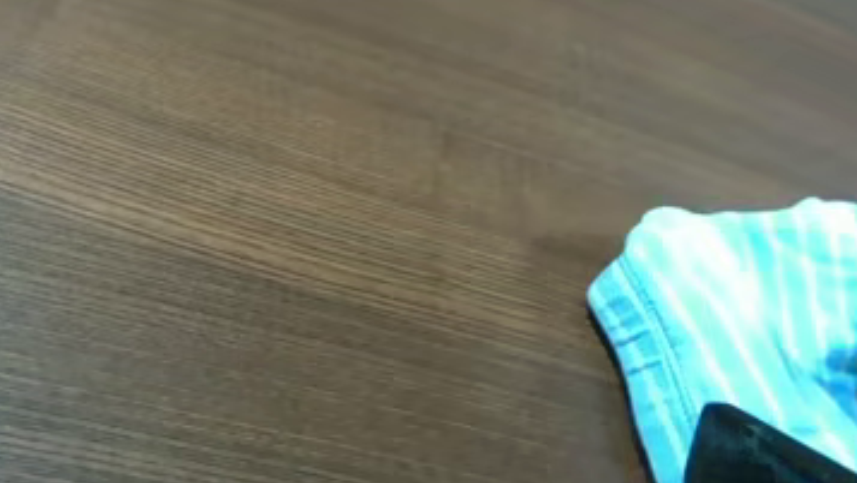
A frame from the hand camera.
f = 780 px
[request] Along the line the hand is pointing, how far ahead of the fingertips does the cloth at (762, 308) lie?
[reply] About 5.8 inches, forward only.
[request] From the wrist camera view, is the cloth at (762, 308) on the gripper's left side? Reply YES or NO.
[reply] NO
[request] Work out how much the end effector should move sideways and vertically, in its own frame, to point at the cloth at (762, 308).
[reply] It's 6.0 inches to the right and 3.5 inches down in the gripper's frame.
